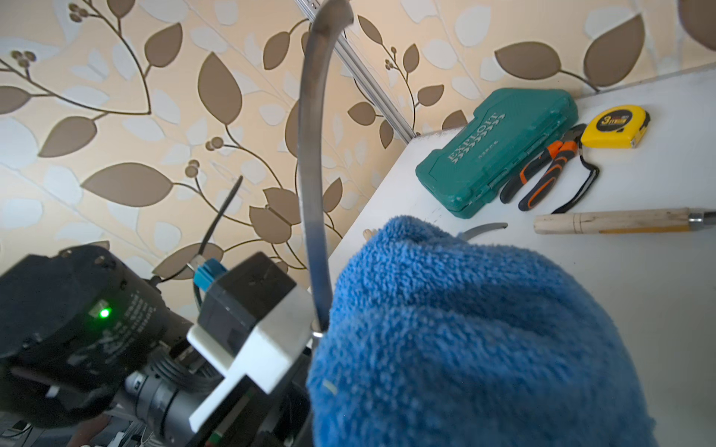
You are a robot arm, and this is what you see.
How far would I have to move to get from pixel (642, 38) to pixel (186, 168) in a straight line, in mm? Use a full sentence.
As the crow flies, pixel (642, 38) to pixel (186, 168) is 893 millimeters.
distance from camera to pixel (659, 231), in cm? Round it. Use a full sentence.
The z-distance from the camera to pixel (659, 231) is 25 centimeters.
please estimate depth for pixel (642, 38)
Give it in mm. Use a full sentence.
Seen from the camera, pixel (642, 38) lies at a depth of 350 millimeters.
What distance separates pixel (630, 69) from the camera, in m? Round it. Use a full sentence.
In camera coordinates, pixel (630, 69) has a depth of 0.38 meters.
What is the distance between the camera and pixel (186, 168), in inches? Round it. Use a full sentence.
In camera coordinates, pixel (186, 168) has a depth of 25 inches.
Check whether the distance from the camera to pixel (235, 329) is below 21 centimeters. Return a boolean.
true
